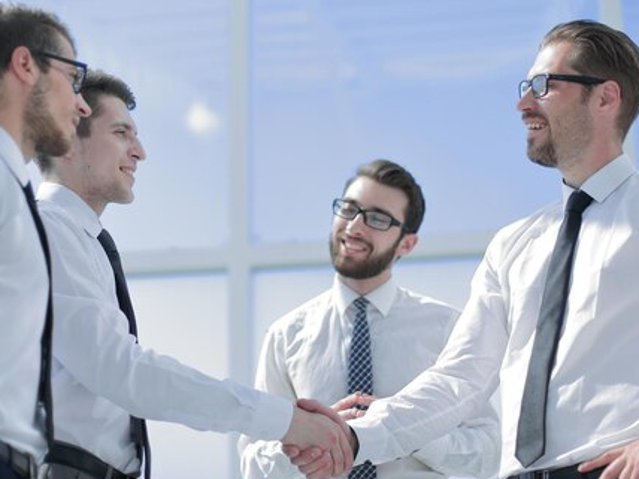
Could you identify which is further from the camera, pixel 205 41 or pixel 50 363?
pixel 205 41

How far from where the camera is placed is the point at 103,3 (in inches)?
223

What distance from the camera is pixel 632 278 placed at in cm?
240

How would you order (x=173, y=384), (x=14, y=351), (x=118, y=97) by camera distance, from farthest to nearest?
(x=118, y=97) → (x=173, y=384) → (x=14, y=351)

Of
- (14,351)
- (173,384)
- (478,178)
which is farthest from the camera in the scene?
(478,178)

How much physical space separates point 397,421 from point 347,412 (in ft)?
1.02

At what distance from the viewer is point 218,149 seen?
540cm

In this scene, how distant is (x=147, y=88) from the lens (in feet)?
18.2

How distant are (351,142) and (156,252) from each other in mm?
1043

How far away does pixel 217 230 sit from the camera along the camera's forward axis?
5301mm

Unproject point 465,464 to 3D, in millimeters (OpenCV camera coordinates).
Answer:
(420, 651, 3327)

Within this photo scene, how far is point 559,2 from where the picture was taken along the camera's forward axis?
212 inches

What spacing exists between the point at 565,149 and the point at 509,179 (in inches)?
102

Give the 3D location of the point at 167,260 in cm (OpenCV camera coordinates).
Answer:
(-69, 10, 525)

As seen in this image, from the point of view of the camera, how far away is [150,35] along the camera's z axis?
5633mm

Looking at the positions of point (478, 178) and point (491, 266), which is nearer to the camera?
point (491, 266)

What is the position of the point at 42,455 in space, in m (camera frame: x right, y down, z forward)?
(-0.50, 0.39, 2.08)

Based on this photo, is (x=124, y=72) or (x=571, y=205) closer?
(x=571, y=205)

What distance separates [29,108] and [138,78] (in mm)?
3382

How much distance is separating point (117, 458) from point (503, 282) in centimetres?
97

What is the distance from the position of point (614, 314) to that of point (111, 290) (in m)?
1.13

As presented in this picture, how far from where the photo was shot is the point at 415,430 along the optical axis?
284 centimetres

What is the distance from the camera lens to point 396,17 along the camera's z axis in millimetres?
5496
